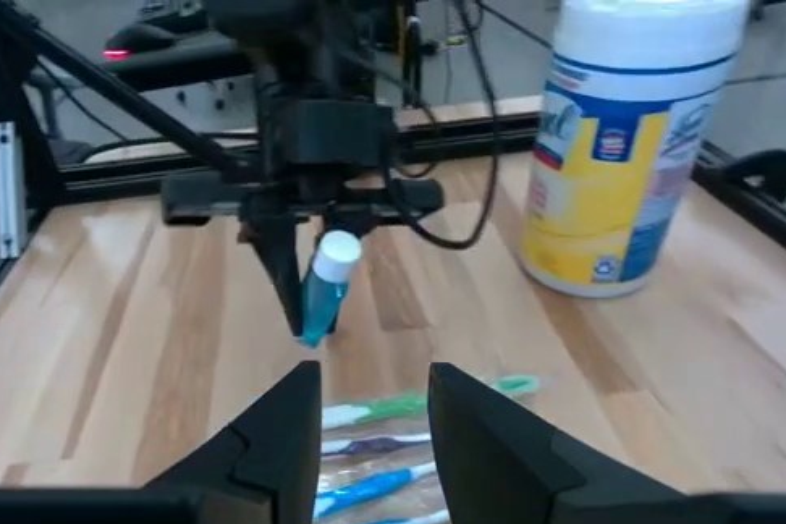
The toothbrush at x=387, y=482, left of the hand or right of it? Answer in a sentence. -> To line up with the toothbrush at x=387, y=482, the gripper must shift right.
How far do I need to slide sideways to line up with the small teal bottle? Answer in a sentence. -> Laterally, the small teal bottle lies away from the gripper tips by 5 mm left.
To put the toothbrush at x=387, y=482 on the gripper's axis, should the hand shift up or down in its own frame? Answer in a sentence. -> In the gripper's frame, the vertical direction toward the toothbrush at x=387, y=482 is down.
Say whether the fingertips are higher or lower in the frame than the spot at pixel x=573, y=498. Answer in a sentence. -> In the frame, the fingertips appear higher than the spot at pixel x=573, y=498.
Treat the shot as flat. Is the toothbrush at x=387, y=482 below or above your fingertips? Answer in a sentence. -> In the shot, the toothbrush at x=387, y=482 is below the fingertips.
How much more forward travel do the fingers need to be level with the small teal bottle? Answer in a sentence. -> Measured along the approach axis, the fingertips are short of the small teal bottle by 179 mm.
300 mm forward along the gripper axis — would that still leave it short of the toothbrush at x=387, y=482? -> No.
